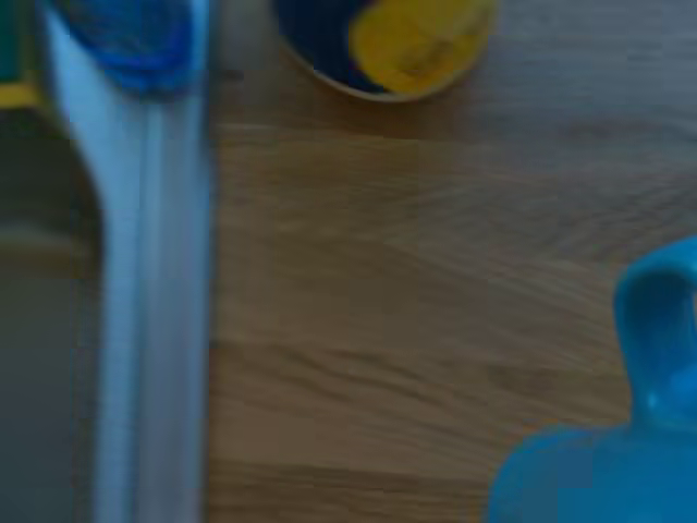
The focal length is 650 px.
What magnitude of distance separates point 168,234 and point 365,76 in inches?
4.00

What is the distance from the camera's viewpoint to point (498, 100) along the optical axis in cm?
28.2

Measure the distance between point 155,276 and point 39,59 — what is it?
0.338ft

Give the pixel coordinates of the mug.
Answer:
(643,404)

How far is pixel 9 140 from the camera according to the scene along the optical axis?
0.26 metres

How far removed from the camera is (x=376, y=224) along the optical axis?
0.27 metres

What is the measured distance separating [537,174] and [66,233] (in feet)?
0.63

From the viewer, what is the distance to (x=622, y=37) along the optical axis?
29.1cm

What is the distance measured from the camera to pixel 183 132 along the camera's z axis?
10.66 inches

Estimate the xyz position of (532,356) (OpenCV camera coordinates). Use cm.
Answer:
(7.0, 3.7, 26.4)

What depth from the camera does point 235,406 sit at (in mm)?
253

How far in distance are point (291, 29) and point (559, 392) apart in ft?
0.59

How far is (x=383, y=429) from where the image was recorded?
25.5cm

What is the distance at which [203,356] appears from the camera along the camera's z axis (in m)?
0.26

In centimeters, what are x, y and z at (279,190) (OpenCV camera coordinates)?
(-3.2, -3.1, 26.9)
